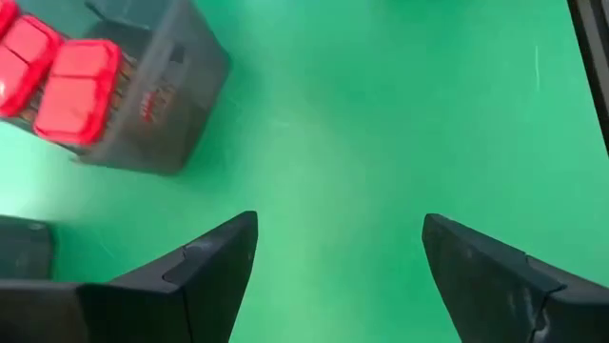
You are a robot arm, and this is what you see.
Tell me how far the end effector's fingertips are from the red-box tray at [157, 105].
A: 7 centimeters
B: 16 centimeters
C: 11 centimeters
B
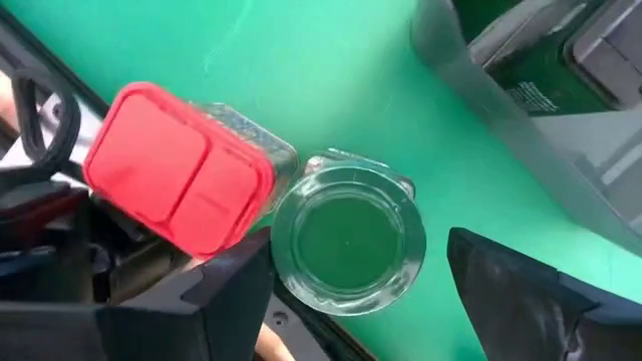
Tell me how far the end effector's fingertips are from the green jar. Roughly is fine.
1 centimeter.
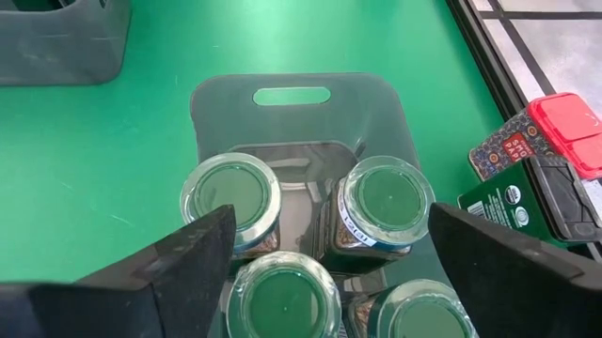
Tell me how far the end effector's fingertips are from the red box at [564, 123].
A: 22 centimeters
B: 42 centimeters
C: 81 centimeters
D: 157 centimeters
A
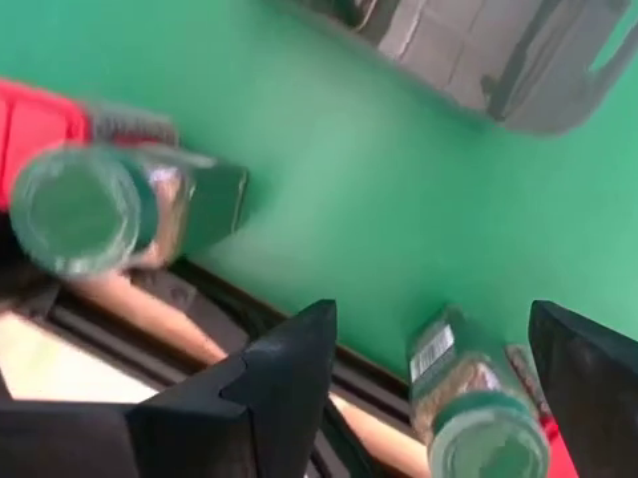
Tell me how far the end effector's fingertips are from the green-lidded jar at [473, 414].
A: 4 centimeters
B: 3 centimeters
C: 6 centimeters
C
